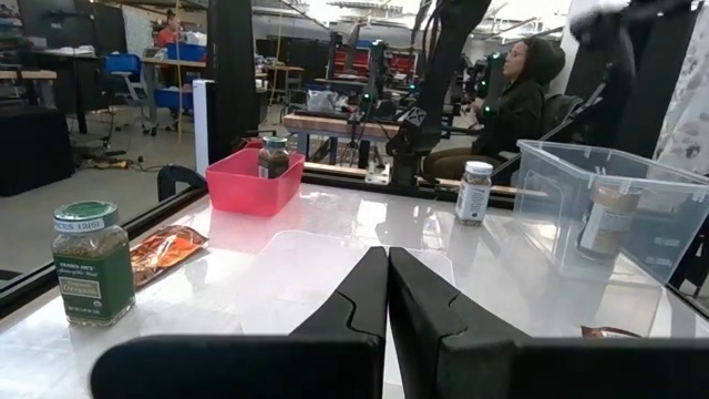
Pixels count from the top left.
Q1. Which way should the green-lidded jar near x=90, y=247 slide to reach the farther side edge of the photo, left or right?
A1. Right.

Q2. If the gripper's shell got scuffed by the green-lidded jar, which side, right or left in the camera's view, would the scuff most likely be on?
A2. Left.

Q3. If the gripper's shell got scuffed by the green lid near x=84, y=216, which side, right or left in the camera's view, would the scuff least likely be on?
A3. Right.

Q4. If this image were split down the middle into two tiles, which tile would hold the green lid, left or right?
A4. Left.

